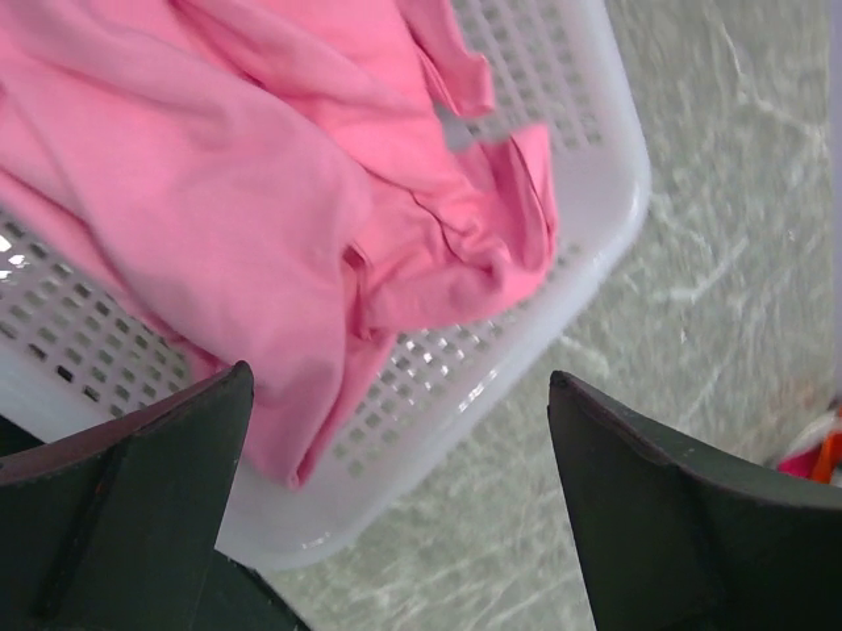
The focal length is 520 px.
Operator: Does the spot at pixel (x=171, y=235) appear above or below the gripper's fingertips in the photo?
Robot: above
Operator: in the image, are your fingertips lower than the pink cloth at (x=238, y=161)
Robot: yes
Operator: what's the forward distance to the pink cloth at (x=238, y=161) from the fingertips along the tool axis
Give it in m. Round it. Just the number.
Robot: 0.10
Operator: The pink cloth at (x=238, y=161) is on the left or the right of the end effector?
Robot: left
